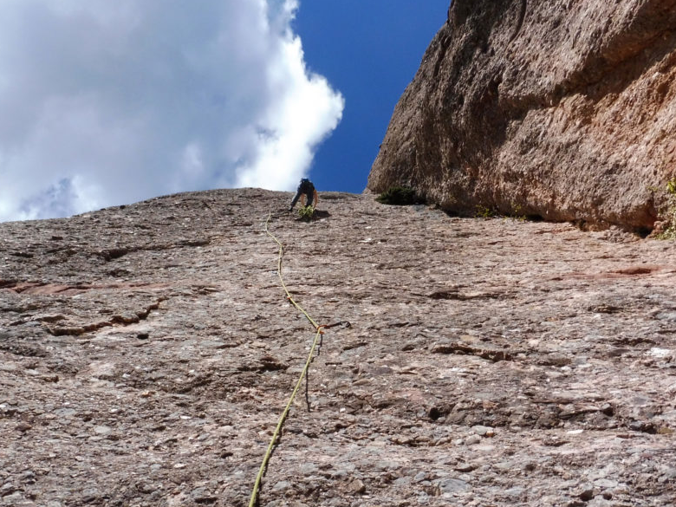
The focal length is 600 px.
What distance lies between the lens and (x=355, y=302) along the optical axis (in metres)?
5.73

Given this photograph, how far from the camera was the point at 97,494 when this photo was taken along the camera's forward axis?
2900 mm

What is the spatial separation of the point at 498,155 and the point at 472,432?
22.5 ft

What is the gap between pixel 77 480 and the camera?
300 cm

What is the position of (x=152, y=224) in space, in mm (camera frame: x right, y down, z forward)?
(-3034, -479, 9644)

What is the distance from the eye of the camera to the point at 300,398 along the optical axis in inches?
157

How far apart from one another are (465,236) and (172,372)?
529 cm

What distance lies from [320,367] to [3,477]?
214 cm

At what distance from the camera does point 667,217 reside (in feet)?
21.5

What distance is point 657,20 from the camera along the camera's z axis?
6836 mm

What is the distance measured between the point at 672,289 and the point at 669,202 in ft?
6.39

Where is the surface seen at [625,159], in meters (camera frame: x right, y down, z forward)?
(3.36, -1.10, 7.16)

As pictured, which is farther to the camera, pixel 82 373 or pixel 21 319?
pixel 21 319

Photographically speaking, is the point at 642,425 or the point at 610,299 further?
the point at 610,299

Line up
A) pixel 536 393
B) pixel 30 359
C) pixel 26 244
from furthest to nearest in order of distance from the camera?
pixel 26 244 > pixel 30 359 > pixel 536 393

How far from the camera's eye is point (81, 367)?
4393mm

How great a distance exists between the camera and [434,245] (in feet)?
26.0

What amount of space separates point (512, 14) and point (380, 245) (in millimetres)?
4645

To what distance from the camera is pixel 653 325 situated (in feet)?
14.4

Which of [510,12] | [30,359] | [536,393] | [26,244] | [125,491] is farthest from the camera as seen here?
[510,12]

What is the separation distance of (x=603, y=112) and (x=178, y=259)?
5.71 metres

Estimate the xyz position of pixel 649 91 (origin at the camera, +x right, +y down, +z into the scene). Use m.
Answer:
(3.54, -1.84, 6.97)

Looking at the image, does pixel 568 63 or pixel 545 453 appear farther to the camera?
pixel 568 63
